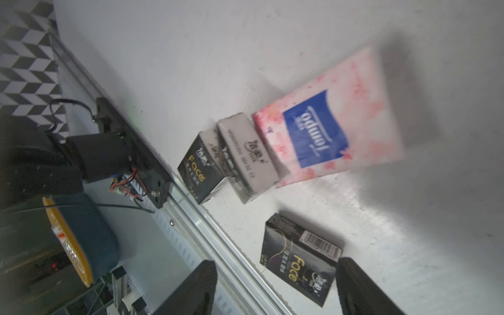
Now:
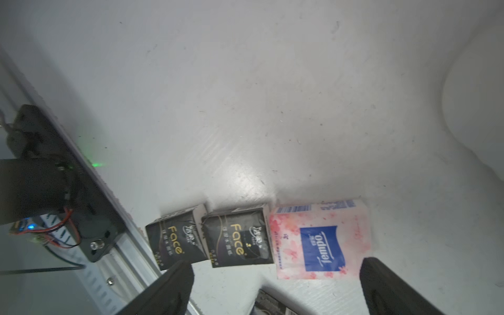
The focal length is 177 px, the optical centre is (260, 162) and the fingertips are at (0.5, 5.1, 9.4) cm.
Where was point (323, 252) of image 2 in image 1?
[315, 135]
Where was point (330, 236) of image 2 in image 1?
[320, 108]
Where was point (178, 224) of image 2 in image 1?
[193, 150]
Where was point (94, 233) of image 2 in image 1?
[152, 185]
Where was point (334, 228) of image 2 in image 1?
[324, 95]
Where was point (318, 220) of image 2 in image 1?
[302, 92]
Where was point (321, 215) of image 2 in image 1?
[306, 85]
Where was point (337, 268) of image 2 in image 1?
[339, 154]
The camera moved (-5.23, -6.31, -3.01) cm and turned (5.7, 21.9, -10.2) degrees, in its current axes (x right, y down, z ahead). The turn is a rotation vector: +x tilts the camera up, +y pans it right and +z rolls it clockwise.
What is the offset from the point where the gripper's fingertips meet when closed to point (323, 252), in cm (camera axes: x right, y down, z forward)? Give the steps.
Match in image 1: (315, 135)
Lens distortion: small
With the camera's turn undone = (315, 135) rotated by (-5.7, -21.9, 10.2) degrees = (248, 157)
Disparity in y = 157 − 252 = -95 px
Pixels from centre = 157 − 162 = -5 px
Depth = (focal length × move down − pixels from centre × move ahead) / disparity = (177 × (-6.31) − (-5) × (-3.01)) / (-95) = (-1116.87 − 15.05) / (-95) = -1131.92 / (-95) = 11.9 cm
Right of the camera ≈ 4.2 cm
Down from the camera ≈ 5.7 cm
Offset = (right, down, depth) − fingertips = (4.2, 5.7, 11.9) − (0.5, 5.1, 9.4) = (3.7, 0.6, 2.5) cm
Between the fingers? no
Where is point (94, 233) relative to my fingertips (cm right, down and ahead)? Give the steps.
Match in image 1: (152, 185)
Lens distortion: small
With the camera's turn undone = (152, 185) rotated by (-5.7, -21.9, 10.2) degrees = (13, 181)
Disparity in x = 13 − 94 = -81 px
Pixels from centre = 13 − 260 = -247 px
Depth = (focal length × move right − pixels from centre × move ahead) / disparity = (177 × (-5.23) − (-247) × (-3.01)) / (-81) = (-925.71 − 743.47) / (-81) = -1669.18 / (-81) = 20.6 cm
Right of the camera ≈ -19.6 cm
Down from the camera ≈ 7.7 cm
Offset = (right, down, depth) − fingertips = (-19.6, 7.7, 20.6) − (0.5, 5.1, 9.4) = (-20.1, 2.6, 11.2) cm
Between the fingers? no
